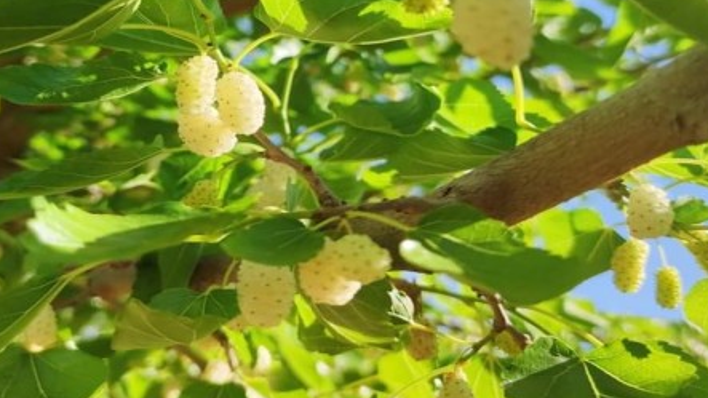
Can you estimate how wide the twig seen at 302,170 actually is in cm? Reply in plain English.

Side to side, the width of the twig seen at 302,170 is about 0.3 cm.

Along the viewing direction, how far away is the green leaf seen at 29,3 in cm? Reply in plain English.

Along the camera's viewing axis, the green leaf seen at 29,3 is 32.5 cm out.

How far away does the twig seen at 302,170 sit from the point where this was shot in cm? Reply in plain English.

From the lens, the twig seen at 302,170 is about 39.8 cm away.

